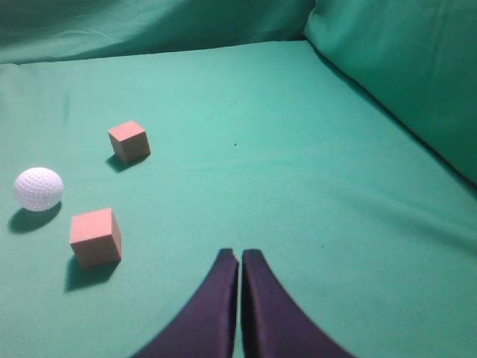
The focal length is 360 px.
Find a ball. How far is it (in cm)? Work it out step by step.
Pixel: (37, 189)
Endpoints: (34, 167), (43, 210)
Apparent size = √((43 - 34)² + (210 - 167)²) = 44 px
Real size ≈ 4.0 cm
Depth = focal length · real size / apparent size = 360 · 4.0 / 44 = 32.7 cm
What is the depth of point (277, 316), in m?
0.077
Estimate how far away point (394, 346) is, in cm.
22.4
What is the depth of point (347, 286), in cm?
25.9
